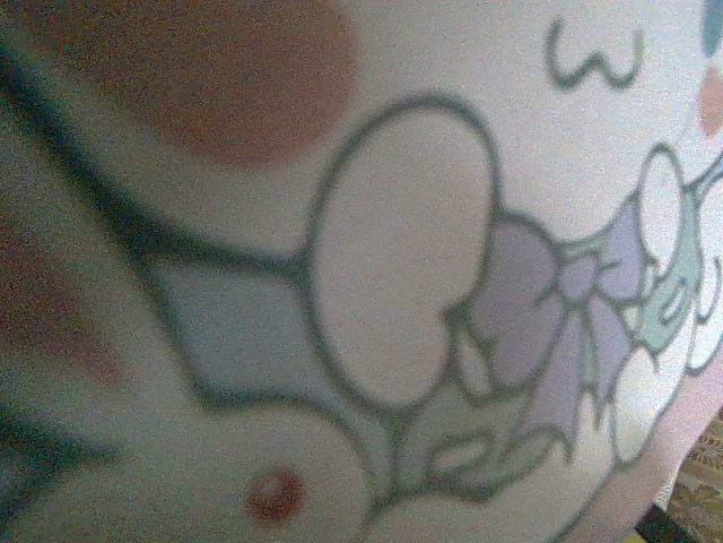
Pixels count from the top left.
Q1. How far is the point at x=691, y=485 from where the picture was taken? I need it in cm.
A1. 48.9

